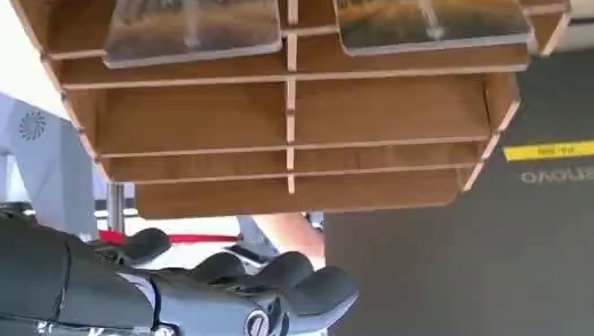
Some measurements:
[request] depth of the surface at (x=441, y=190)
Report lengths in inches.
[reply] Roughly 12.1 in.
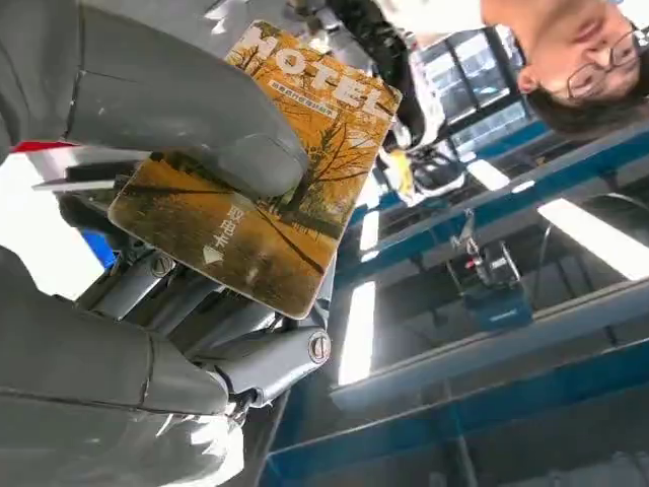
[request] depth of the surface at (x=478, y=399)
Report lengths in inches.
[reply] Roughly 87.2 in.
